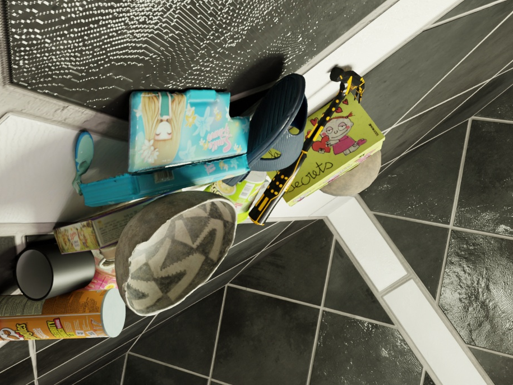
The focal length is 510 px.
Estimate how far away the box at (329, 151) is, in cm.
99.5
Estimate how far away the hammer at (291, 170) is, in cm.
90.9
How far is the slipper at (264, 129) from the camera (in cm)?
77.6
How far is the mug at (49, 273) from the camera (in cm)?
78.6
